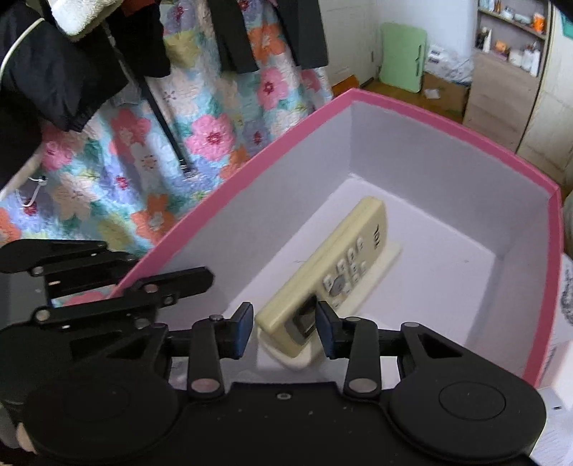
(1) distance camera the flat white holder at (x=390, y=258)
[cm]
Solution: Approximately 21.4 cm.
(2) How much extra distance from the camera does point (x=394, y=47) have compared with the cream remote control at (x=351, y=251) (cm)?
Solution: Approximately 138.3 cm.
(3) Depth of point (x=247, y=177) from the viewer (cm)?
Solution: Approximately 17.0 cm.
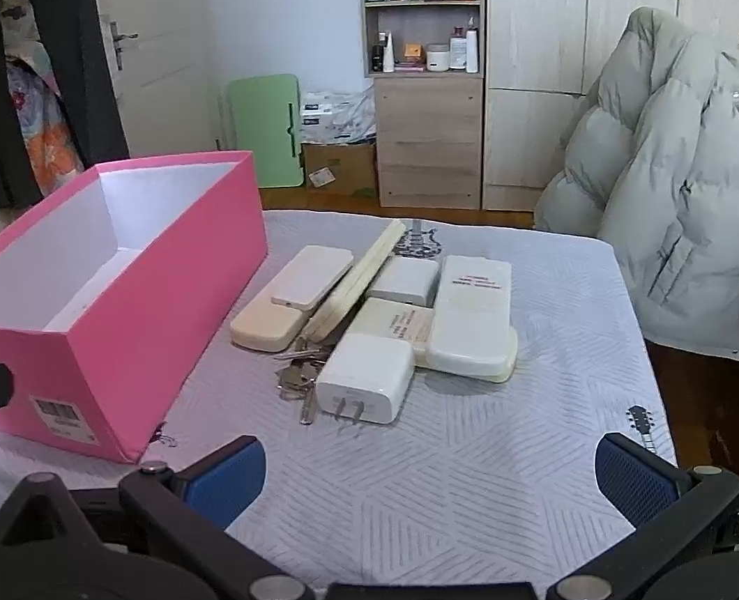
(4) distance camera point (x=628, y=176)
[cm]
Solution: Approximately 79.1 cm.
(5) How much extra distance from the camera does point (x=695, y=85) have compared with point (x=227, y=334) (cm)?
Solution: Approximately 27.2 cm.
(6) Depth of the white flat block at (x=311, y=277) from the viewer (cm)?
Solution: Approximately 44.8 cm.
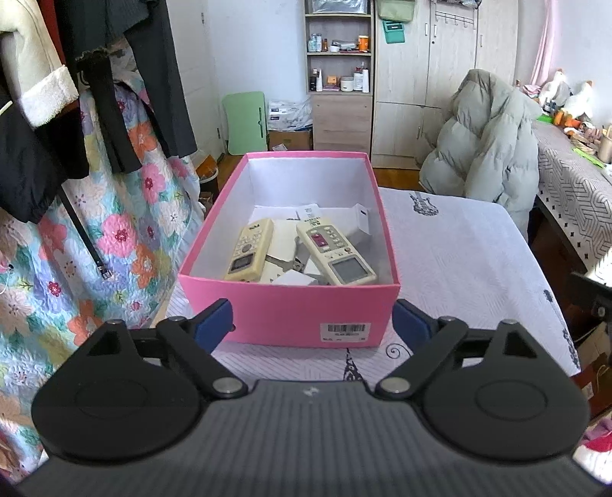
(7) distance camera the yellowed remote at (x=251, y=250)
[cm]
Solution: Approximately 39.0 cm.
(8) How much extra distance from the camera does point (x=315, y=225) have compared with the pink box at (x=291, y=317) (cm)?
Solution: Approximately 14.0 cm.
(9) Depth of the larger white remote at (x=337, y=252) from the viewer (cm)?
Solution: Approximately 35.7 cm.
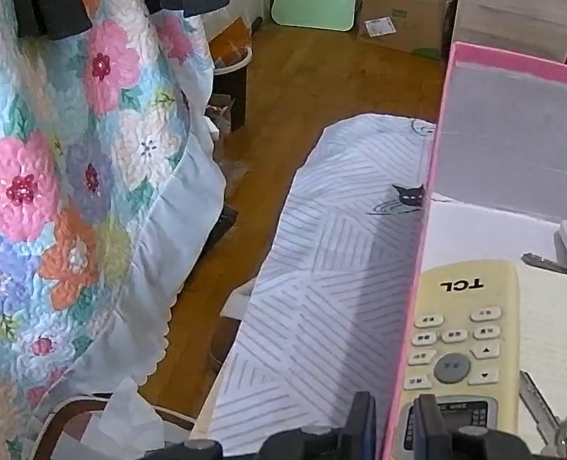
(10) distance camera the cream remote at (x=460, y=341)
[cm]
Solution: Approximately 22.5 cm.
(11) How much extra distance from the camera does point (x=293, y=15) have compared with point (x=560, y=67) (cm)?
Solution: Approximately 211.5 cm.
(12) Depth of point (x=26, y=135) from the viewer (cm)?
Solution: Approximately 66.2 cm.
